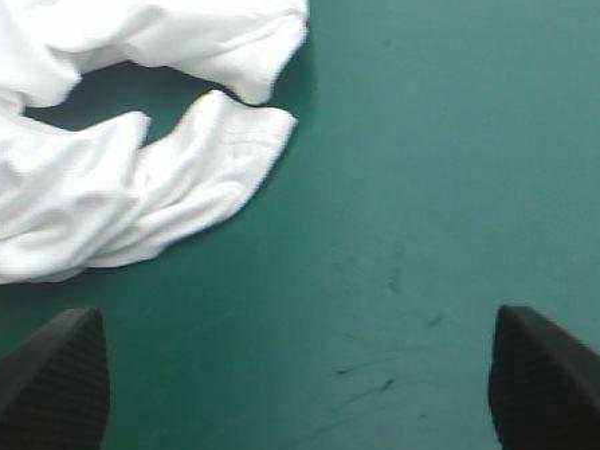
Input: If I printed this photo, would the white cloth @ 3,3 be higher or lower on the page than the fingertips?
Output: The white cloth @ 3,3 is higher in the photo.
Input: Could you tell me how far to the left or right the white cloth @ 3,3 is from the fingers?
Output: 144 mm to the left, more or less.
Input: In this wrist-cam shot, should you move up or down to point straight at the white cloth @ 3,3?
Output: I'd say up.
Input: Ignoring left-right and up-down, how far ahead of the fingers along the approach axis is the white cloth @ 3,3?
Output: Approx. 239 mm.
